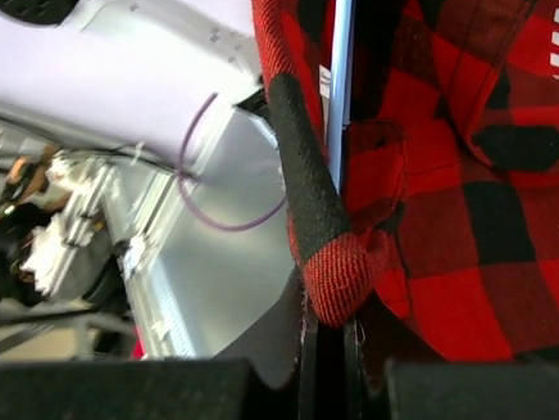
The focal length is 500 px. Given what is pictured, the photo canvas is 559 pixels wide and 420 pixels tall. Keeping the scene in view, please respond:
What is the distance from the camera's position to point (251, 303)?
2.357 feet

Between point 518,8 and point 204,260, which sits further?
point 204,260

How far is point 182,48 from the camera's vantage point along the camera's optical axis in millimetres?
517

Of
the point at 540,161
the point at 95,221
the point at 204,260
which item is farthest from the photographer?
the point at 95,221

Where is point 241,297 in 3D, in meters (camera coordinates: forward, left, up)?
(0.739, 0.052, -0.124)

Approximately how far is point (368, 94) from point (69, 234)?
1.29 meters

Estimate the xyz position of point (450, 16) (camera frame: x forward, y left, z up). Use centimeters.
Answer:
(20.6, -7.4, 8.4)

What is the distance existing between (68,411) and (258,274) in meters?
0.69

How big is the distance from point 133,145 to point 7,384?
93.1 cm

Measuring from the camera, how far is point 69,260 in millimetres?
1416

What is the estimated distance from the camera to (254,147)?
0.80 m

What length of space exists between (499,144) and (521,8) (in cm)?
7.0

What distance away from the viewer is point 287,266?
672 millimetres

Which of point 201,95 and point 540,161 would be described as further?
point 201,95

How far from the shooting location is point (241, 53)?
54.7cm

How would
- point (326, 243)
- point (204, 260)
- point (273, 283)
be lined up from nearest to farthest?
point (326, 243) < point (273, 283) < point (204, 260)

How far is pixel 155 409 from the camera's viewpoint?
0.03 metres

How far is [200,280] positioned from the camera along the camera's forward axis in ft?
2.77

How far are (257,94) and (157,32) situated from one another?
13.4cm

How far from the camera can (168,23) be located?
0.49m

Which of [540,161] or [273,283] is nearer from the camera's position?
[540,161]

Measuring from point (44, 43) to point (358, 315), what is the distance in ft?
2.65

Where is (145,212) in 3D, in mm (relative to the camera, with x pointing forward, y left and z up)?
(1082, 275, -4)
